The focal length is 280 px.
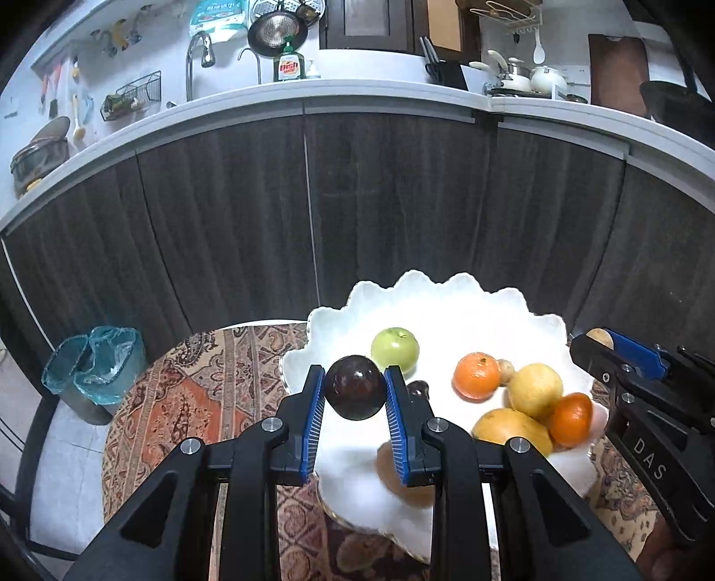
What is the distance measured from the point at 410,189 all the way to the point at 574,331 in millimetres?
473

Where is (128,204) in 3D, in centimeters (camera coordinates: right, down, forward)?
(-55.3, -24.1, 46.8)

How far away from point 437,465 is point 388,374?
5.3 cm

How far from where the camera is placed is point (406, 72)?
2.648 ft

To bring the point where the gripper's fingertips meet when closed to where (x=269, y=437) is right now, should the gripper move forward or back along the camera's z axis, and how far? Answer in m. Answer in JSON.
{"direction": "back", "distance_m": 0.061}

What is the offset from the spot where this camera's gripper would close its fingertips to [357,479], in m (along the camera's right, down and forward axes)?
(0.003, 0.093, 0.040)

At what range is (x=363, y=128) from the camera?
0.496 m

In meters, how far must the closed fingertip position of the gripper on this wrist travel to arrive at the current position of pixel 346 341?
0.138

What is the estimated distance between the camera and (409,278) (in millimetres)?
303

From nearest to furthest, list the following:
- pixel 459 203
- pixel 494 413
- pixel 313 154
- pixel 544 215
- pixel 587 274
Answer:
pixel 494 413 < pixel 587 274 < pixel 544 215 < pixel 313 154 < pixel 459 203

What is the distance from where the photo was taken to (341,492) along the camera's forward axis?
0.144 metres

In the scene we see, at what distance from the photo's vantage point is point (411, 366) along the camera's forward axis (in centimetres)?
25.3

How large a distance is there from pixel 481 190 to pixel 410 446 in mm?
714

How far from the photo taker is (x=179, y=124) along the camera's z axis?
40.0cm

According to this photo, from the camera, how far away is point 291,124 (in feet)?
1.527

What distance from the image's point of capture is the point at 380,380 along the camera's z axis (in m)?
0.111

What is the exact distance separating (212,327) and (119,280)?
332 mm

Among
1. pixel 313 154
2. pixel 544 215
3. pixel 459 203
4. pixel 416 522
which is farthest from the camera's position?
pixel 459 203

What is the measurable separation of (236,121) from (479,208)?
62.4 centimetres

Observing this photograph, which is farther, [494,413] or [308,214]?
[308,214]

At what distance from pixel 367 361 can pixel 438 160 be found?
605 millimetres

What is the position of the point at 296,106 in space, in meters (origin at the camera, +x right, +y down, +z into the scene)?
(-0.117, -0.398, 0.443)

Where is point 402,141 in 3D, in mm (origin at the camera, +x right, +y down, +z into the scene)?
(105, -356, 525)

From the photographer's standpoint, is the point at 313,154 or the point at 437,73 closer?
the point at 313,154

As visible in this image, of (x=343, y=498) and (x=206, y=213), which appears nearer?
(x=343, y=498)

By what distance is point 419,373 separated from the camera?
0.887 ft

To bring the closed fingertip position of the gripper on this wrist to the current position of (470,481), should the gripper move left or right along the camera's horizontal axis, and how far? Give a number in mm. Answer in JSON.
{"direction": "right", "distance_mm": 28}
